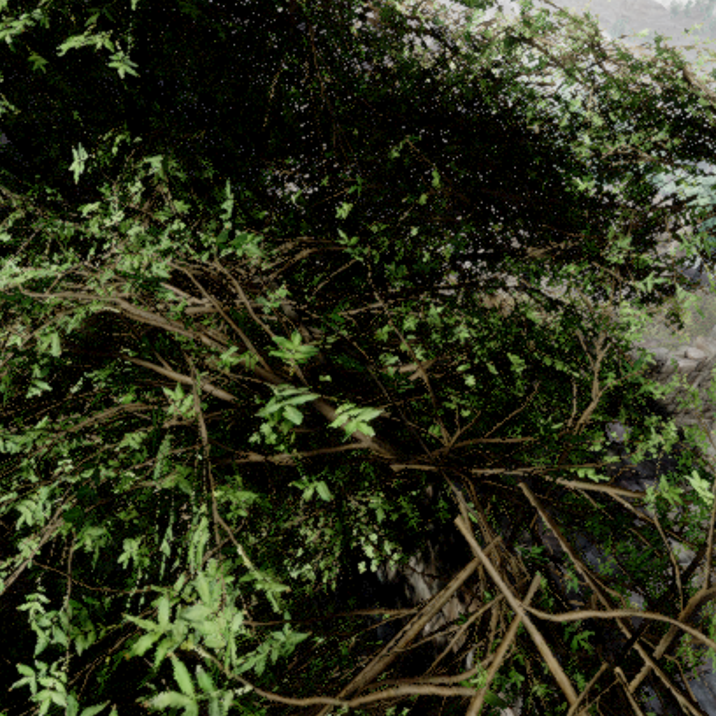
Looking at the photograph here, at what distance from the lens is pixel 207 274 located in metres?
3.06

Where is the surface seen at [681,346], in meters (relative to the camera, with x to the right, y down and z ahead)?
(16.19, -0.64, 26.36)

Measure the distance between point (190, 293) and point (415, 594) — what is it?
4.73 m

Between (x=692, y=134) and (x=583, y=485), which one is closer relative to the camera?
(x=583, y=485)

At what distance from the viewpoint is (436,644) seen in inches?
237

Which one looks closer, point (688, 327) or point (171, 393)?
point (171, 393)

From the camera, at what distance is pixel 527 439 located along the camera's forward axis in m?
1.92

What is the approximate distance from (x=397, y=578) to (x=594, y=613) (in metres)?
6.10

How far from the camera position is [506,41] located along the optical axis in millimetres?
3832

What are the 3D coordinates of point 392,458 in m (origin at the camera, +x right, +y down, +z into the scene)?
(0.11, 0.29, 1.76)

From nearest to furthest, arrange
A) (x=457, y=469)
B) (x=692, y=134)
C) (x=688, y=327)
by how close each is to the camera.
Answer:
1. (x=457, y=469)
2. (x=692, y=134)
3. (x=688, y=327)

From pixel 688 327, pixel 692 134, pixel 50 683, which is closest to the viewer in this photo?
pixel 50 683

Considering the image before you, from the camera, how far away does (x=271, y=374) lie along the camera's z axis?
64.4 inches

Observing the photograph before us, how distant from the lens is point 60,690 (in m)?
1.81

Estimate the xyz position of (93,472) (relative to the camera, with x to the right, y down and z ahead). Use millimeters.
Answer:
(-682, 282, 1650)

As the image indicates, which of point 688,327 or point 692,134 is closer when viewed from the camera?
point 692,134

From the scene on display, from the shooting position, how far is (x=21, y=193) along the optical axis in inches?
240

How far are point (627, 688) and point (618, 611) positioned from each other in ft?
0.41

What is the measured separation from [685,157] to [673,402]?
14900mm

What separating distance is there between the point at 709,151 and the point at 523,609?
12.5 feet

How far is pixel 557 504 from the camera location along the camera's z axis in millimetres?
1633

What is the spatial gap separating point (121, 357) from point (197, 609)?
900mm

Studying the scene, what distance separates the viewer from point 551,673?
1110mm
